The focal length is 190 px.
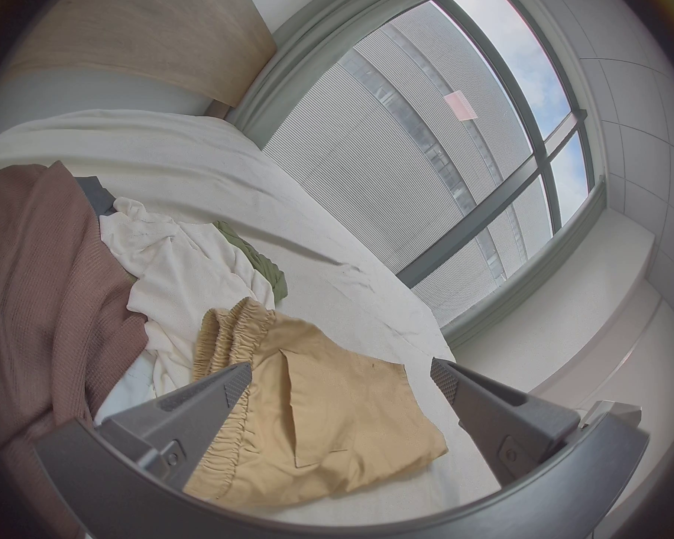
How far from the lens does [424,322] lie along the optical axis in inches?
41.00

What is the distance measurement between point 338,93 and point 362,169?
0.470 metres

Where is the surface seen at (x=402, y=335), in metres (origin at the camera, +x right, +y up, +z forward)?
(0.235, -0.235, 0.648)

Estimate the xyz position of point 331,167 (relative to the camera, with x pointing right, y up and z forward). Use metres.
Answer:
(-0.030, 0.606, 1.058)

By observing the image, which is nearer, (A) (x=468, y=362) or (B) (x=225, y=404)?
(B) (x=225, y=404)

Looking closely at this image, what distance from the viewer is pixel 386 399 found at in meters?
0.341

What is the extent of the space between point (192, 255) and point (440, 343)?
1.235 metres

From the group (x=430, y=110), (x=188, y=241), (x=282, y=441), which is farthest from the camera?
(x=430, y=110)

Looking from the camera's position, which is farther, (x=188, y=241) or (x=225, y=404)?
(x=188, y=241)

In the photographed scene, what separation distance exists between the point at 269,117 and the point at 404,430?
1280mm

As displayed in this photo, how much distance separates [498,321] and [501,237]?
87.4 cm

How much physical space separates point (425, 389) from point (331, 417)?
462mm

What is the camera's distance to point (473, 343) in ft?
5.371

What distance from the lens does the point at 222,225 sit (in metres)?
0.307

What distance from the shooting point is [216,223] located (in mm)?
298

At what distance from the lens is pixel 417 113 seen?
0.903m

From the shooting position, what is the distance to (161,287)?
0.448ft

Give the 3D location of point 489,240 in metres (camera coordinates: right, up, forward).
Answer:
(1.207, 0.226, 1.261)

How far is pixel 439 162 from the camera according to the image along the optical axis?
3.486ft

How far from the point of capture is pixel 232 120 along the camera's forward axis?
0.770 m

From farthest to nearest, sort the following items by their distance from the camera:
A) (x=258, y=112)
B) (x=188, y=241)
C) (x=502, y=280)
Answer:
(x=502, y=280) > (x=258, y=112) > (x=188, y=241)

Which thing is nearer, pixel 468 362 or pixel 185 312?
pixel 185 312

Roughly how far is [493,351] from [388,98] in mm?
2234
